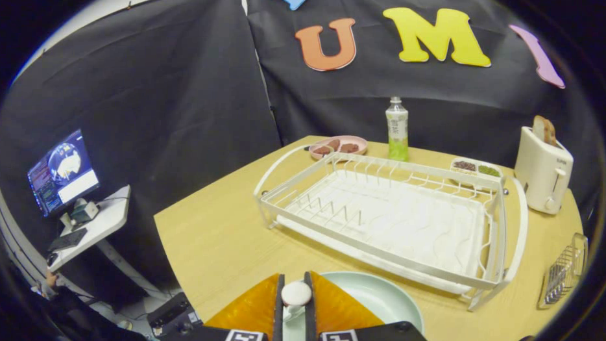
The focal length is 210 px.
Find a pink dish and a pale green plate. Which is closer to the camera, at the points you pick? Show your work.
Pink dish: pixel (338, 146), depth ≈ 75.6 cm
Pale green plate: pixel (388, 298), depth ≈ 21.5 cm
Compare the depths: 21.5 < 75.6
Closer to the camera: pale green plate
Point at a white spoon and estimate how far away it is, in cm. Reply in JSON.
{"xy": [296, 293], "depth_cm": 10.3}
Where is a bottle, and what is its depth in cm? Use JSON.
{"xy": [396, 129], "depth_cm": 49.4}
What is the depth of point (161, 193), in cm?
83.9
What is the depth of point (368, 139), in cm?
83.0
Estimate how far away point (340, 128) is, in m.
0.891
